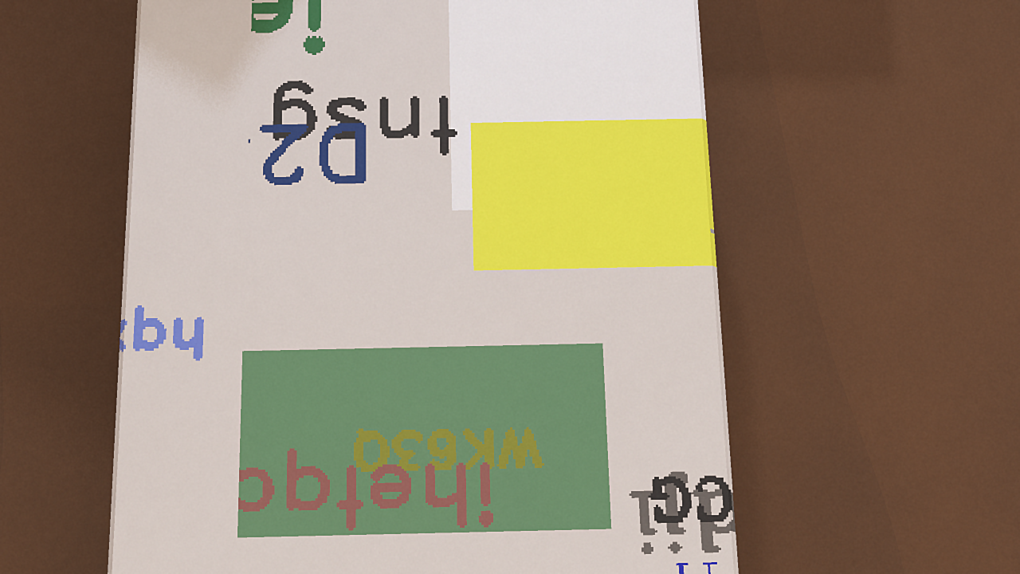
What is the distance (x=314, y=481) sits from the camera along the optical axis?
29.3cm

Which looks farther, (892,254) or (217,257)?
(892,254)

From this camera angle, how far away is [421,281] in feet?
1.00

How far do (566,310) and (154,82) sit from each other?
7.9cm

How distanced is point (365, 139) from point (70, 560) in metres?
0.09

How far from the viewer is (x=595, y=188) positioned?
31.1 centimetres

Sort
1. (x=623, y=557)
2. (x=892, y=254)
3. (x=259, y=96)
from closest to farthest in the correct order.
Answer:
(x=623, y=557) → (x=259, y=96) → (x=892, y=254)

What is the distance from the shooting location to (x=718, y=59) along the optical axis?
365 mm

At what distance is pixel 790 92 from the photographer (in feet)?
1.19

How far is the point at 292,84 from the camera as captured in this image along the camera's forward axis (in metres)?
0.32

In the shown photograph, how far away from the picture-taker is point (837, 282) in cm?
34.8

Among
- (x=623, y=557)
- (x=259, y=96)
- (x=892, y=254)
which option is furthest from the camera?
(x=892, y=254)

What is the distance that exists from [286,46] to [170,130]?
0.02m

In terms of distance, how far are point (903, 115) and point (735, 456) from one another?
76mm

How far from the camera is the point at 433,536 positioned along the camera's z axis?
0.29 m

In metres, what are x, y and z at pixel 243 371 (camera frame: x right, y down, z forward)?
(-0.042, 0.013, 0.299)

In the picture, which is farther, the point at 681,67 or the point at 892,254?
the point at 892,254

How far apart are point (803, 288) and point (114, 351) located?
12.6 cm

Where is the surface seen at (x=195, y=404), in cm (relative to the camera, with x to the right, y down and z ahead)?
(-4.9, 1.8, 29.7)

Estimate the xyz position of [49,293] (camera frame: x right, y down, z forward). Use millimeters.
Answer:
(-84, 1, 346)

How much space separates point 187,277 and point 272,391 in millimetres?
24

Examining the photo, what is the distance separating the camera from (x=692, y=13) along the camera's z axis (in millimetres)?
324

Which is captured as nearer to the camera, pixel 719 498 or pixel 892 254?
pixel 719 498
